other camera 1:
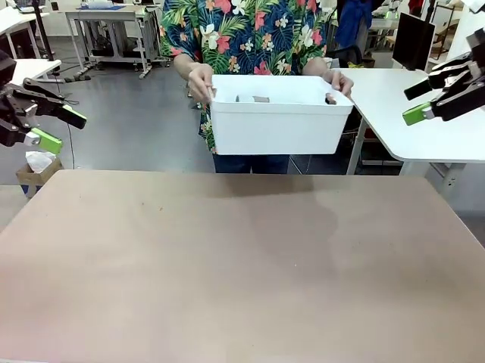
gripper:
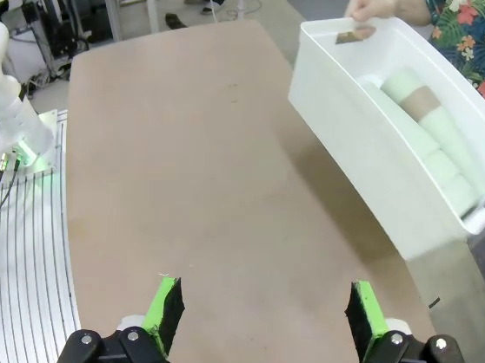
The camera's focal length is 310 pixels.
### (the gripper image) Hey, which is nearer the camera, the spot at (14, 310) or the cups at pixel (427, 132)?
the cups at pixel (427, 132)

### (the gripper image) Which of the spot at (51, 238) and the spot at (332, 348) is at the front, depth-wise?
the spot at (332, 348)

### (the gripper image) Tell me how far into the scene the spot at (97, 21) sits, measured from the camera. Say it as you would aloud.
two hundred twenty-three centimetres

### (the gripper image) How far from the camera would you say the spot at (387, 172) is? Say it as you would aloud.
thirty-seven centimetres

